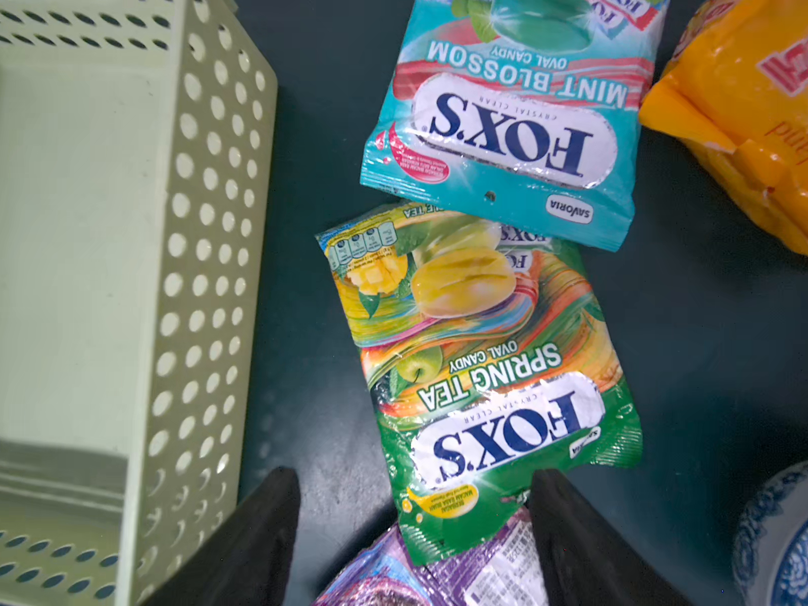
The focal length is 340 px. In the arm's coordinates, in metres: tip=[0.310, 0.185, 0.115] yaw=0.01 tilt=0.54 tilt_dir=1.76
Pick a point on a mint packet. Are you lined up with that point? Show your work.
Mint packet: at (505, 132)
Going straight down, the gripper lands at: (427, 408)
Error right in the picture ≈ 0.040 m
Error up in the picture ≈ 0.134 m
Picture right, in the arm's axes = (cos(yaw), sin(yaw)) = (cos(0.01), sin(0.01)) = (1.000, 0.010)
Picture up, in the arm's axes = (-sin(yaw), cos(yaw)) = (-0.010, 1.000)
Move = error right · picture right + error up · picture up = 0.040 · (1.000, 0.010) + 0.134 · (-0.010, 1.000) = (0.039, 0.134) m
New position = tip + move = (0.310, 0.185) + (0.039, 0.134) = (0.349, 0.319) m
Distance to move = √(0.039² + 0.134²) = 0.140 m
Lined up (within 0.02 m)? 0.140 ≥ 0.02, so no
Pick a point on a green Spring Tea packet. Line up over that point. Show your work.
Green Spring Tea packet: at (478, 367)
Going straight down, the gripper lands at: (427, 408)
Error right in the picture ≈ 0.027 m
Error up in the picture ≈ 0.020 m
Picture right, in the arm's axes = (cos(yaw), sin(yaw)) = (cos(0.01), sin(0.01)) = (1.000, 0.010)
Picture up, in the arm's axes = (-sin(yaw), cos(yaw)) = (-0.010, 1.000)
Move = error right · picture right + error up · picture up = 0.027 · (1.000, 0.010) + 0.020 · (-0.010, 1.000) = (0.027, 0.020) m
New position = tip + move = (0.310, 0.185) + (0.027, 0.020) = (0.337, 0.205) m
Distance to move = √(0.027² + 0.020²) = 0.034 m
Lined up to begin with (within 0.02 m)? 0.034 ≥ 0.02, so no
